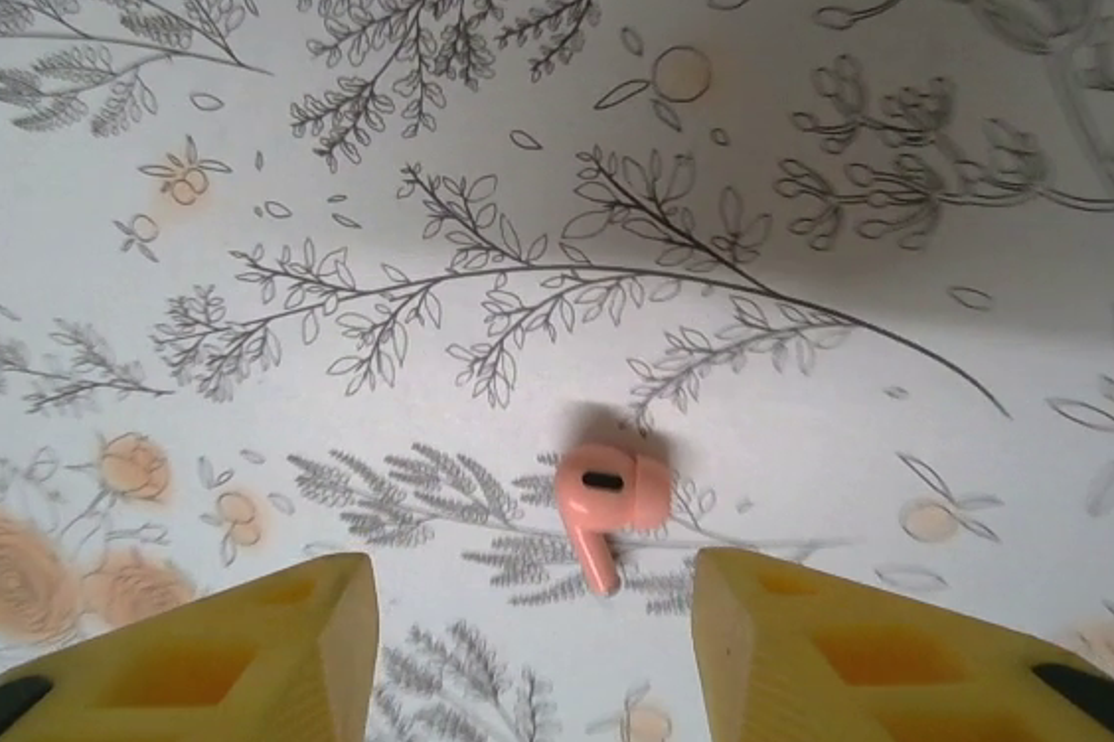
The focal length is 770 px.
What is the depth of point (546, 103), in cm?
13.0
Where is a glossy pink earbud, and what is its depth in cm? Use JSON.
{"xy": [609, 490], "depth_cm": 13.4}
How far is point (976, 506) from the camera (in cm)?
13.4
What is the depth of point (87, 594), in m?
0.190
